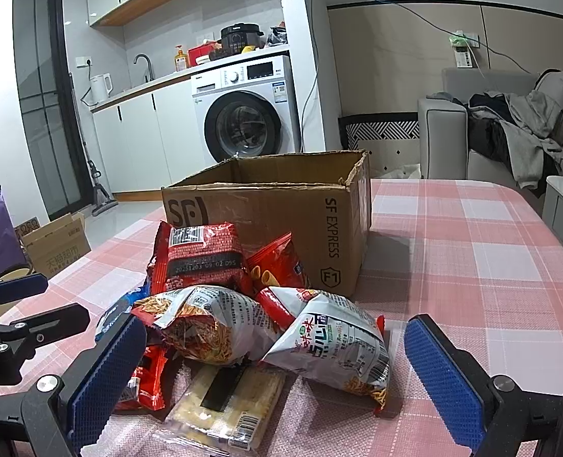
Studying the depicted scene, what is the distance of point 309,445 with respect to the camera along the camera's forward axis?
0.534ft

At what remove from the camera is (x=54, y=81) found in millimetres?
2113

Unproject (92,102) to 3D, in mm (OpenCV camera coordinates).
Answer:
(-1837, -1235, 2470)

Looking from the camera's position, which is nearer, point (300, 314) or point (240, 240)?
point (300, 314)

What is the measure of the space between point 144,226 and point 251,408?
503mm

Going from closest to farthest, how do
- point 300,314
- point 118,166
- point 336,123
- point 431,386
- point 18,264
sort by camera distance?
point 431,386 → point 300,314 → point 18,264 → point 336,123 → point 118,166

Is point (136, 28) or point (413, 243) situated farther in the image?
point (136, 28)

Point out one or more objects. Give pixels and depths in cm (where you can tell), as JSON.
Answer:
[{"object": "red bag", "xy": [200, 255], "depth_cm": 23.5}, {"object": "clear cracker pack", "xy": [225, 408]}]

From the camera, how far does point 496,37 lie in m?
1.61

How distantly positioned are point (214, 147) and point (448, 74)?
172.3cm

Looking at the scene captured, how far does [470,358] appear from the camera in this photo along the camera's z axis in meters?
0.07

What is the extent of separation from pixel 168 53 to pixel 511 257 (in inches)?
120.72

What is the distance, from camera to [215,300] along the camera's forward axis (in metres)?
0.18

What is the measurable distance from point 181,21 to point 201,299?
118.45 inches

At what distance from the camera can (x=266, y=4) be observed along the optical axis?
2.02 metres

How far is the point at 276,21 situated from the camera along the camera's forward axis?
2.06m

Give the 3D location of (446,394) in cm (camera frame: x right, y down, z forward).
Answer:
(4.8, 4.8, 7.3)

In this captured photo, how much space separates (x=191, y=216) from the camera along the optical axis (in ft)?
1.08
